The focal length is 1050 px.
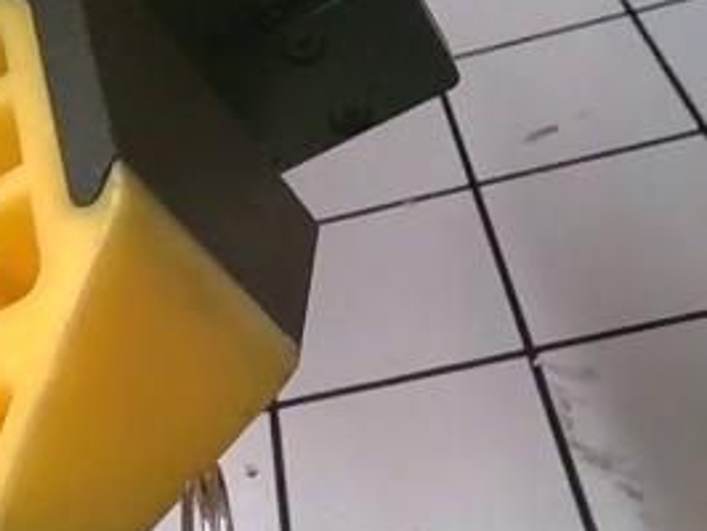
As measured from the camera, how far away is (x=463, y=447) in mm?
381

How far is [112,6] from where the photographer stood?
105 mm

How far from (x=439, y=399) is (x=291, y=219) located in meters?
0.277

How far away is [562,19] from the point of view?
1.820ft

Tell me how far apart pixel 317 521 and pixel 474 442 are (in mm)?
63

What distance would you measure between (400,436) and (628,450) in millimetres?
78

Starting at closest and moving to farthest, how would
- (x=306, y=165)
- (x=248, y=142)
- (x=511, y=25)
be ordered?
(x=248, y=142) < (x=306, y=165) < (x=511, y=25)

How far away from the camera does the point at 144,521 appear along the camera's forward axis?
0.326 ft

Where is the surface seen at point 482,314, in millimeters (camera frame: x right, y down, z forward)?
(50, 20, 423)

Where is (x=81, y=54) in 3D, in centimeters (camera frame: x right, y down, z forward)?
(-2.5, -2.0, 9.5)

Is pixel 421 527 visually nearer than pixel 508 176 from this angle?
Yes

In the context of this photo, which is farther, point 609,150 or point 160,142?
point 609,150

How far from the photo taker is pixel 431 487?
1.217ft

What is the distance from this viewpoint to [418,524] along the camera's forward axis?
0.361 m

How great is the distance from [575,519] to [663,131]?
0.657ft

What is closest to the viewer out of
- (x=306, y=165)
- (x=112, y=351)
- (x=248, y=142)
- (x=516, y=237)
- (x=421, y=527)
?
(x=112, y=351)

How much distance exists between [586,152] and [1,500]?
420 mm

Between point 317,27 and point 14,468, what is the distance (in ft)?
0.267

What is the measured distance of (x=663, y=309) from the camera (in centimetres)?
40.9

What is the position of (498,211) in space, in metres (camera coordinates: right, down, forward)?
(0.061, -0.023, 0.464)

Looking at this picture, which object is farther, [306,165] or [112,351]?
[306,165]

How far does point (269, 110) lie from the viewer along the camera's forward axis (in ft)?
0.505

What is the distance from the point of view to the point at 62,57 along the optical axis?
0.317ft
